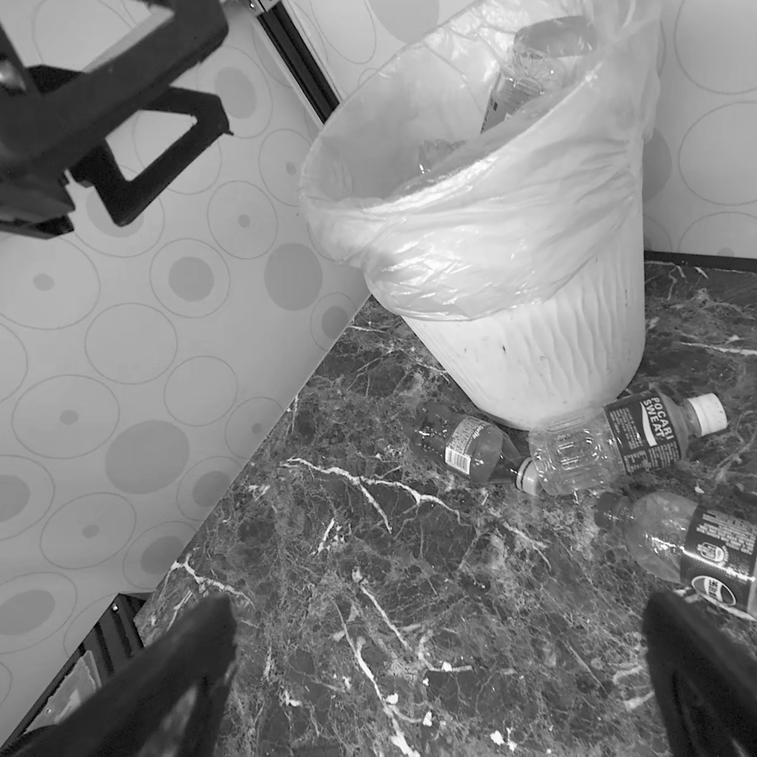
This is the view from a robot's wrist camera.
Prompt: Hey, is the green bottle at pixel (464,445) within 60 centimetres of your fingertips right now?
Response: Yes

